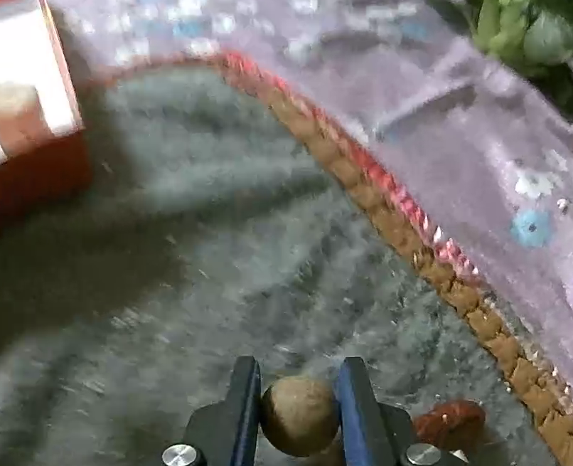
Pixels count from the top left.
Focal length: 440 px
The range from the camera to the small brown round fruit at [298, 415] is 0.105m.
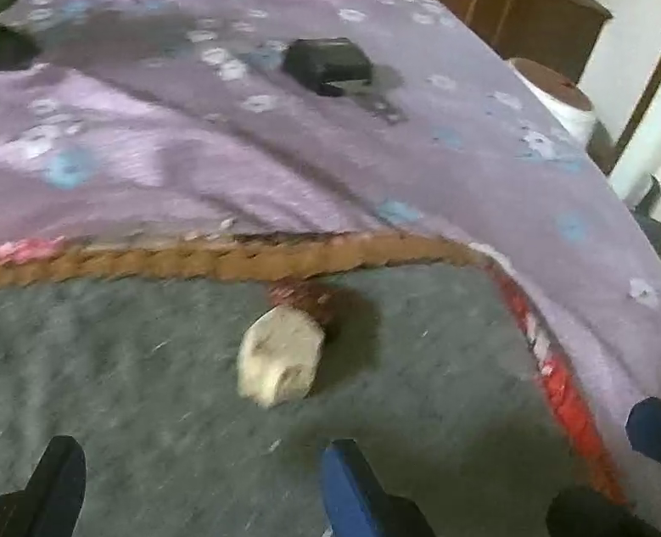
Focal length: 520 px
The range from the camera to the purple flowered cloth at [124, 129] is 0.233m.
